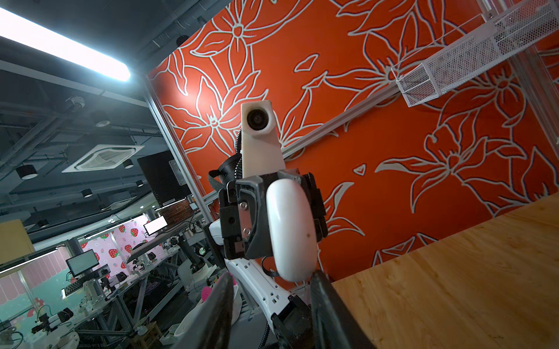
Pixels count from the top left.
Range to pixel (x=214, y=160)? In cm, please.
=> roughly 73.9 centimetres
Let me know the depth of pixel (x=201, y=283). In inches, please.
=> roughly 47.7 inches
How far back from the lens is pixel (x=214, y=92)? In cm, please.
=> roughly 71.6 centimetres
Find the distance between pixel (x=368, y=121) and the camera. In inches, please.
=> roughly 24.5 inches
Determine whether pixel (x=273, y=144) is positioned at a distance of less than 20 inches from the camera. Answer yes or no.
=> yes
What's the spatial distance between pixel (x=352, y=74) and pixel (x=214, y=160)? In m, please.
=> roughly 0.547 metres
